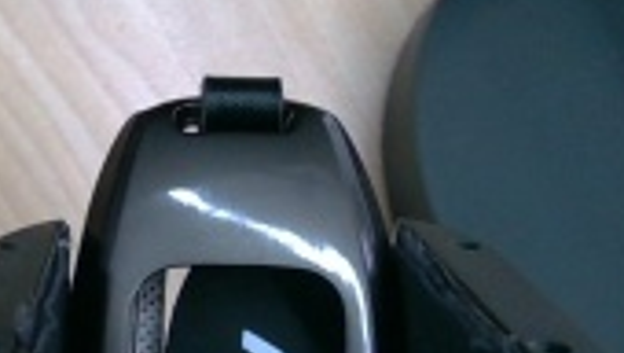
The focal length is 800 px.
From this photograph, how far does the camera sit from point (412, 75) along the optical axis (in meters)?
0.221

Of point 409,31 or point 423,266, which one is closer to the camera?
point 423,266

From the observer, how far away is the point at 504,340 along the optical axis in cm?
7.3

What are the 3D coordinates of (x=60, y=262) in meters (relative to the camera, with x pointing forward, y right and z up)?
(0.087, -0.028, -0.010)

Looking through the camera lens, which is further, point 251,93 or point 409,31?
point 409,31

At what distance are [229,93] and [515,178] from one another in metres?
0.164

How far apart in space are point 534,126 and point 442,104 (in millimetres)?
28

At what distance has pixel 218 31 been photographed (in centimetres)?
23.8

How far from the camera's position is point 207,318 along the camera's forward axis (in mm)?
83

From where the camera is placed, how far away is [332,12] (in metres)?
0.247

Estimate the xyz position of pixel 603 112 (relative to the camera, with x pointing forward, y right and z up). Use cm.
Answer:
(25.5, 8.4, 1.8)

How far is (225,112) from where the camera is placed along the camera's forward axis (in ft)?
0.313

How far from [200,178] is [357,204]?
1.8 centimetres

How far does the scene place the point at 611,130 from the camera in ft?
0.834

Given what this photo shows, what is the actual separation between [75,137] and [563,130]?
0.142 metres

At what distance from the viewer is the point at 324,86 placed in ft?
0.790

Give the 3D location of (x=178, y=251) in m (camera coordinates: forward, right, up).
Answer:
(0.083, -0.014, -0.008)

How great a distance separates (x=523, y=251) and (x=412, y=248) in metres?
0.155

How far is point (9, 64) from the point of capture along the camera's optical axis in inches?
8.79

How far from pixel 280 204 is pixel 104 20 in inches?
6.42

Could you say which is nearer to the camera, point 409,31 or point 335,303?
point 335,303
